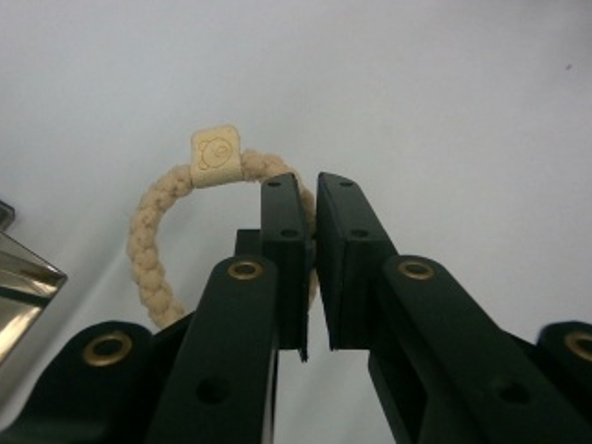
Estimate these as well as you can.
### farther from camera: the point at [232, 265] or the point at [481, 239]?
The point at [481, 239].

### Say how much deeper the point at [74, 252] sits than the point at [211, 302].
9.1 centimeters.

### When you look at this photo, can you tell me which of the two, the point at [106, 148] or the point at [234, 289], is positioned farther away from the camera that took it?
The point at [106, 148].

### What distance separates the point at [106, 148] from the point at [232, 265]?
12.9 centimeters.

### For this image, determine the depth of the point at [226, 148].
12.1 centimeters.

